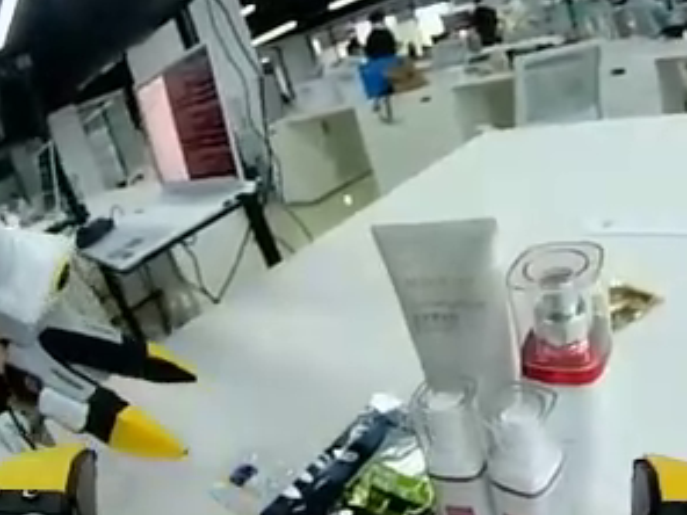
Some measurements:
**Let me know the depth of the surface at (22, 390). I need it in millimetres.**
Roughly 267 mm

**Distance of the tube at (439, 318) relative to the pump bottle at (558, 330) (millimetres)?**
Roughly 57 mm

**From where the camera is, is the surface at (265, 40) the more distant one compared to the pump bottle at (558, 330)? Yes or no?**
Yes

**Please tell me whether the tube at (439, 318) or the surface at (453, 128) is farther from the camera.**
The surface at (453, 128)

